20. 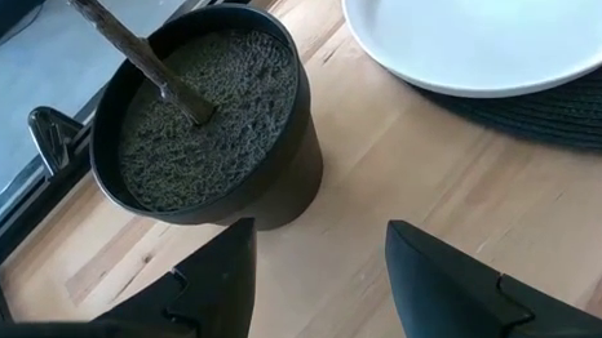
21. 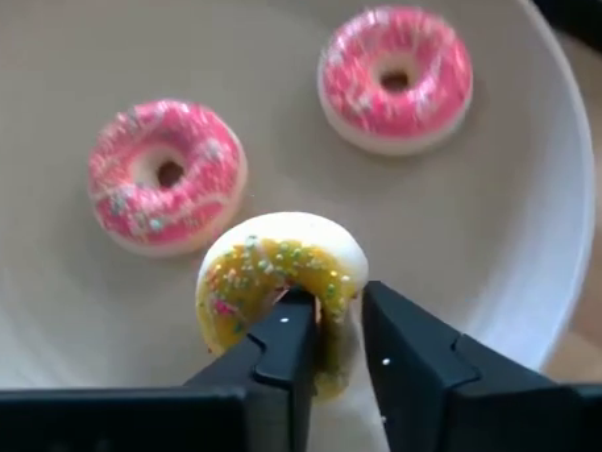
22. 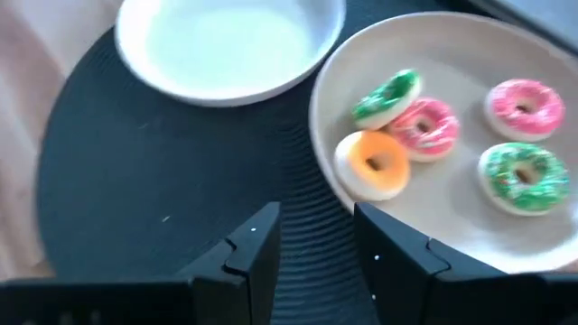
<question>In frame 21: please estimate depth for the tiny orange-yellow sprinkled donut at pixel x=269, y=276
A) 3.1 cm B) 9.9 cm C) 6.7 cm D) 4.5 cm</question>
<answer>B</answer>
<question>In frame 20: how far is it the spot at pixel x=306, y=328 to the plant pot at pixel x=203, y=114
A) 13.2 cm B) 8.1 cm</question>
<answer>A</answer>
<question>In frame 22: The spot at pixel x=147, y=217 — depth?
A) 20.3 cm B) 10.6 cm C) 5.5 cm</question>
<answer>A</answer>
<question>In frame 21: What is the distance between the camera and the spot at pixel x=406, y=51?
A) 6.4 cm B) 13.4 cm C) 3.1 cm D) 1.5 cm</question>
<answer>B</answer>
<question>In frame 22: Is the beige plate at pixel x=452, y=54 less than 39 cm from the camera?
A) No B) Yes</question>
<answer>B</answer>
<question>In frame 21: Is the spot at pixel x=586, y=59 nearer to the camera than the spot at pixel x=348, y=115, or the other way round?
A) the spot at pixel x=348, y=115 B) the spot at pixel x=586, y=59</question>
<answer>A</answer>
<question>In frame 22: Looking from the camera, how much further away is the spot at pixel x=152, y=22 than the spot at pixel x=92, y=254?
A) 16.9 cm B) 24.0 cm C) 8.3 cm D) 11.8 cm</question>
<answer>C</answer>
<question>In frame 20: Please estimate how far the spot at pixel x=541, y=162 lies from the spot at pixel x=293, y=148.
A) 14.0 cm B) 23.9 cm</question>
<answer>A</answer>
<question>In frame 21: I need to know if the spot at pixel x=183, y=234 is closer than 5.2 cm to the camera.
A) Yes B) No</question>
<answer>B</answer>
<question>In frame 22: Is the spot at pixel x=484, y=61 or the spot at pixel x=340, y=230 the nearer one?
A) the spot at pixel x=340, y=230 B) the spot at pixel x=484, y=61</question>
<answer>A</answer>
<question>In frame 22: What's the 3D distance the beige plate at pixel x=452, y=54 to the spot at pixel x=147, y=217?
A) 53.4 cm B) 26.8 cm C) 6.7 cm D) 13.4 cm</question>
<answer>B</answer>
